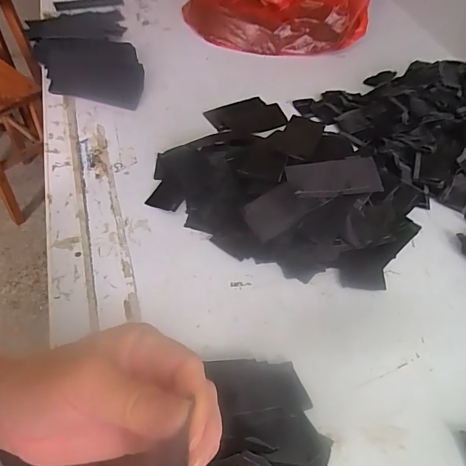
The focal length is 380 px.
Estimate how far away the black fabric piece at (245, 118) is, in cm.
65.9
